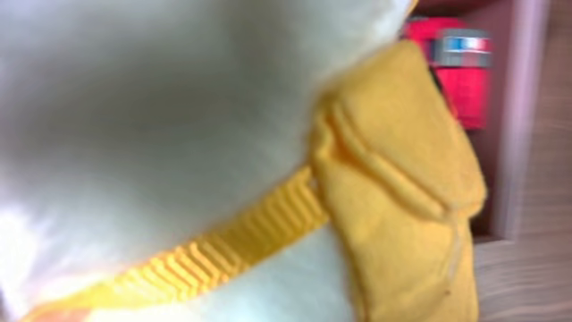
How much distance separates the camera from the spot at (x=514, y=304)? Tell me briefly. Estimated at 35.9 centimetres.
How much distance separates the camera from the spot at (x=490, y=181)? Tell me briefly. Estimated at 23.1 centimetres.
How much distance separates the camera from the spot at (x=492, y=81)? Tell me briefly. Estimated at 22.1 centimetres.
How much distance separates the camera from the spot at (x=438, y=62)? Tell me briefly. Estimated at 21.9 centimetres.
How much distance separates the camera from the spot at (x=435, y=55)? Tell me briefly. Estimated at 22.2 centimetres.
